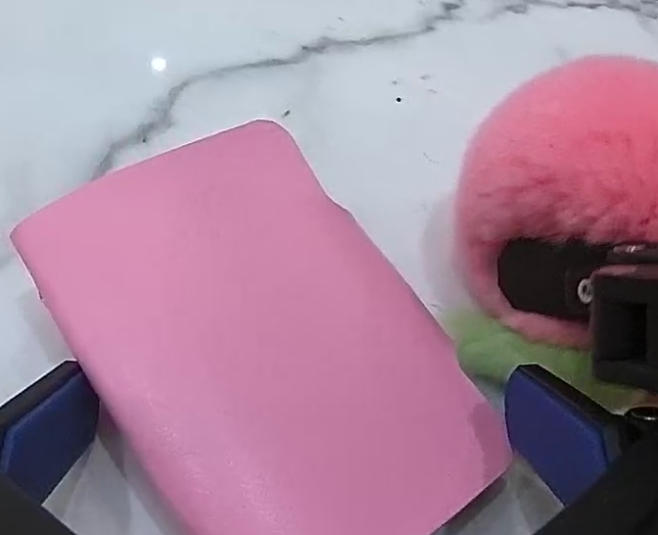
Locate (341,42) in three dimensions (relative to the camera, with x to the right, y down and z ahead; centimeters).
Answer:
(0.5, -8.2, 26.1)

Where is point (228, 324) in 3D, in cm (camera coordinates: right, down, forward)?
(-2.1, 1.2, 15.3)

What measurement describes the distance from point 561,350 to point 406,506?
5.4cm

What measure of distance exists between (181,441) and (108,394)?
0.71 inches

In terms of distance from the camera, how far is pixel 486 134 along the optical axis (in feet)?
0.573

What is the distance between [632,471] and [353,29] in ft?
0.717

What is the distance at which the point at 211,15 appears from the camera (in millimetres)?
255

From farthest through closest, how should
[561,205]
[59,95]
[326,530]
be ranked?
[59,95], [561,205], [326,530]

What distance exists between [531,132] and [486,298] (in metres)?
0.042

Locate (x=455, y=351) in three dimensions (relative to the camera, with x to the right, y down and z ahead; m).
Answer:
(0.030, 0.020, 0.169)

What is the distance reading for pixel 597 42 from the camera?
0.302 m

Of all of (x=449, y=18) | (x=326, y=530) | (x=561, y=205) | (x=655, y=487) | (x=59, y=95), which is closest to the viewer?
(x=655, y=487)

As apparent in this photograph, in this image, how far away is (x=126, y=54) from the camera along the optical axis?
0.234m

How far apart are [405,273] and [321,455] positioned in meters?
0.074

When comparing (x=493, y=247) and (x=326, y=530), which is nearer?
(x=326, y=530)

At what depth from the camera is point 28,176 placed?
19.5 cm

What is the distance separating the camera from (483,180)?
16.9cm

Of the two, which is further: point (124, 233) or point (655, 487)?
point (124, 233)

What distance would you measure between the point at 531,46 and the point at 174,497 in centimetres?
23.3

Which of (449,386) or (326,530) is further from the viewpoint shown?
(449,386)

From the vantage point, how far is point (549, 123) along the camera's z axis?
0.527 feet

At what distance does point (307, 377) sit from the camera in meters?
0.150

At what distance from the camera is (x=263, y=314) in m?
0.156
